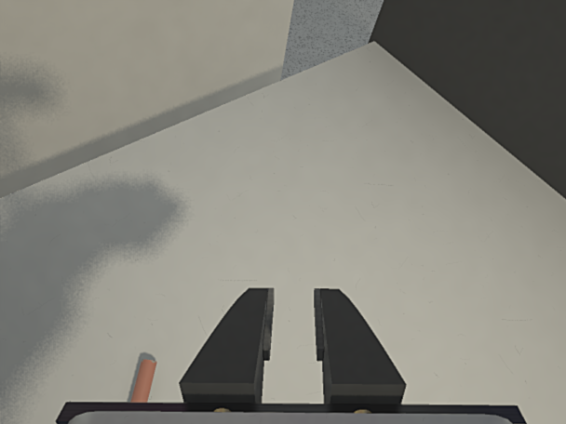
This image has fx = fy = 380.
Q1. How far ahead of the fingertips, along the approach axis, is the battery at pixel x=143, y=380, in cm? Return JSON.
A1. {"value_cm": 10.7}

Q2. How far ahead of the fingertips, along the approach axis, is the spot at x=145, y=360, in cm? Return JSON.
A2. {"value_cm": 12.3}

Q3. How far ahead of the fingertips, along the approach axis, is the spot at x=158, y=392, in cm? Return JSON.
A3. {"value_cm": 10.7}

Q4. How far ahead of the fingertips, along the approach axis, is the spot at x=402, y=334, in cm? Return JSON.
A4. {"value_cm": 18.6}

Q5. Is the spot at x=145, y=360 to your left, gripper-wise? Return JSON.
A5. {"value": true}

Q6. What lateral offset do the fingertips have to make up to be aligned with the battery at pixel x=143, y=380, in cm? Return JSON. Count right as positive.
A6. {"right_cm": -13.8}

